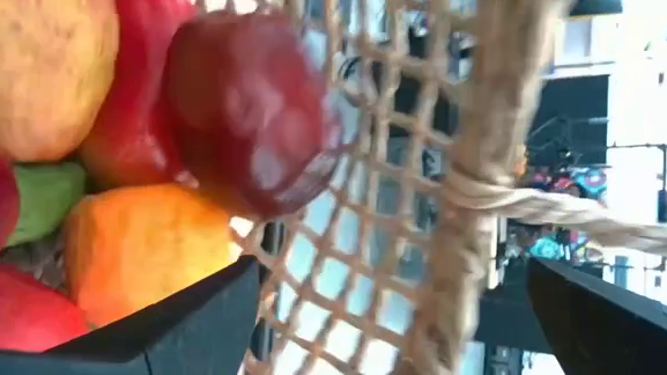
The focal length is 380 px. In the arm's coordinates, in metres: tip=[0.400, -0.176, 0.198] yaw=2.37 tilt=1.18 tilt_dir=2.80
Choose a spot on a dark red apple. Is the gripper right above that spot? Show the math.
Dark red apple: at (41, 321)
Spot straight below the gripper: (154, 254)
Error right in the image: about -0.032 m
Error up in the image: about -0.021 m
Image right, in the arm's axes = (cos(yaw), sin(yaw)) = (cos(2.37), sin(2.37)) = (-0.717, 0.697)
Image up, in the arm's axes = (-sin(yaw), cos(yaw)) = (-0.697, -0.717)
Move = error right * image right + error up * image up = -0.032 * (-0.717, 0.697) + (-0.021) * (-0.697, -0.717) = (0.038, -0.007) m
Target = tip + move = (0.400, -0.176) + (0.038, -0.007) = (0.438, -0.183) m
Length of the move = sqrt(0.038^2 + (-0.007)^2) = 0.039 m
Lined up (within 0.02 m)? 0.039 >= 0.02, so no
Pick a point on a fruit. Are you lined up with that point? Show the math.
Fruit: at (257, 118)
Spot straight below the gripper: (154, 254)
Error right in the image: about 0.011 m
Error up in the image: about 0.054 m
Image right, in the arm's axes = (cos(yaw), sin(yaw)) = (cos(2.37), sin(2.37)) = (-0.717, 0.697)
Image up, in the arm's axes = (-sin(yaw), cos(yaw)) = (-0.697, -0.717)
Move = error right * image right + error up * image up = 0.011 * (-0.717, 0.697) + 0.054 * (-0.697, -0.717) = (-0.046, -0.031) m
Target = tip + move = (0.400, -0.176) + (-0.046, -0.031) = (0.354, -0.207) m
Length of the move = sqrt((-0.046)^2 + (-0.031)^2) = 0.055 m
Lined up (within 0.02 m)? 0.055 >= 0.02, so no
